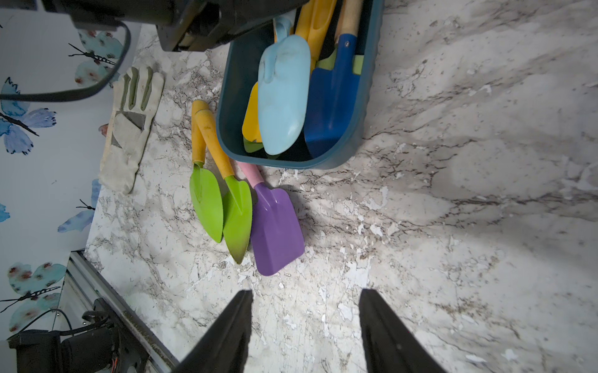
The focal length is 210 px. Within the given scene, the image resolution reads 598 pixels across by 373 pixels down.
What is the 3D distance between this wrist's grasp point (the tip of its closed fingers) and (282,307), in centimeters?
17.1

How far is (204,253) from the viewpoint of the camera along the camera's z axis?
0.315 m

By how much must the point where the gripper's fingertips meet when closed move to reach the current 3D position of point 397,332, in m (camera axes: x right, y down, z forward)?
(0.031, -0.006, -0.027)

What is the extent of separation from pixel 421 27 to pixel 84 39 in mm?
710

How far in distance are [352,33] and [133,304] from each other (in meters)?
0.530

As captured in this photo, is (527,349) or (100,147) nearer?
(527,349)

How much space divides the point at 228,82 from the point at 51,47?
0.535 meters

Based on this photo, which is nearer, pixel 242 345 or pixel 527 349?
pixel 242 345

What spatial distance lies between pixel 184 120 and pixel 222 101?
191mm

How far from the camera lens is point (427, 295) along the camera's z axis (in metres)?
0.181

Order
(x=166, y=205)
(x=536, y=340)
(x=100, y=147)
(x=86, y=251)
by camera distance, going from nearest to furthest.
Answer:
1. (x=536, y=340)
2. (x=166, y=205)
3. (x=86, y=251)
4. (x=100, y=147)

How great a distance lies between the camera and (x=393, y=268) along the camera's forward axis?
195 mm

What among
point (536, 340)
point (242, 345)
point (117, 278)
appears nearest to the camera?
point (242, 345)

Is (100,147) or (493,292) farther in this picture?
(100,147)

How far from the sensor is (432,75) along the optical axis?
0.659ft

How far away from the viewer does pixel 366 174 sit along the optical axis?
218mm

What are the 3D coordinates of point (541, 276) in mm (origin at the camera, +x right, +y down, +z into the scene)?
(175, 62, 151)

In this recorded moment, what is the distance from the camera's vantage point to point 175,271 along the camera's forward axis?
34.1 centimetres

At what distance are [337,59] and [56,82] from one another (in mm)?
647

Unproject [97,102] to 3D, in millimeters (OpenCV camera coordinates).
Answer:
(-513, -197, 529)

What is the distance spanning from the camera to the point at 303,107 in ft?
0.518

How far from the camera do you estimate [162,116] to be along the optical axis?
420 millimetres

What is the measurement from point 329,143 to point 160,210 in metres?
0.338

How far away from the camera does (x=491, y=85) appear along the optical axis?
0.179m

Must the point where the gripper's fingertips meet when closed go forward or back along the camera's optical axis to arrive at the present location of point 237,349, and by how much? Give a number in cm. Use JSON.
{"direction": "back", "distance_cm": 1.7}

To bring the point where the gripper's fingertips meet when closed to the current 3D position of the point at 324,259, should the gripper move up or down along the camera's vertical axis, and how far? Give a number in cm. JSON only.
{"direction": "down", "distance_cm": 2.4}

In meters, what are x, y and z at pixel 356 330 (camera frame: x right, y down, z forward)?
(0.055, 0.132, 0.204)
